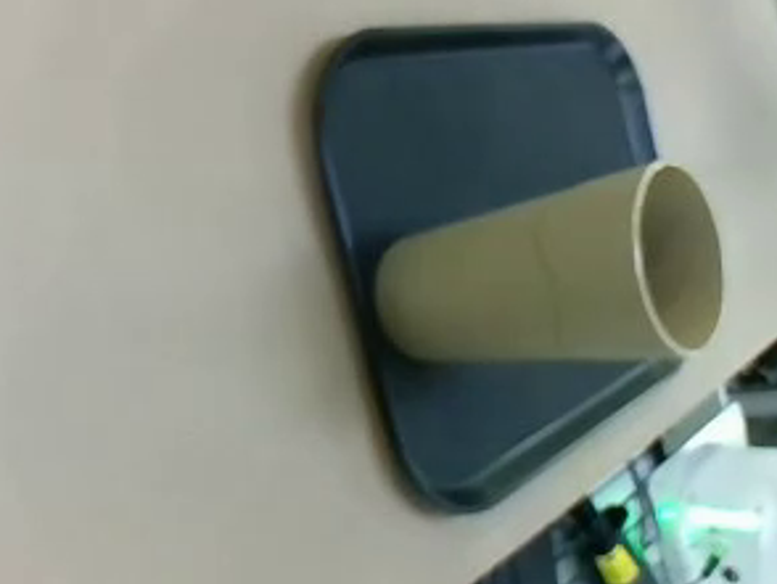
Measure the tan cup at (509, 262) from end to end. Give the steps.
True span: about 16.8 cm
Endpoints: (378, 264), (722, 261)
Span in the image = sqrt((722 - 378)^2 + (264 - 261)^2) = 344 px
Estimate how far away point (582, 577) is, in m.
0.848
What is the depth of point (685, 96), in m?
0.793
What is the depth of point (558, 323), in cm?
41.1
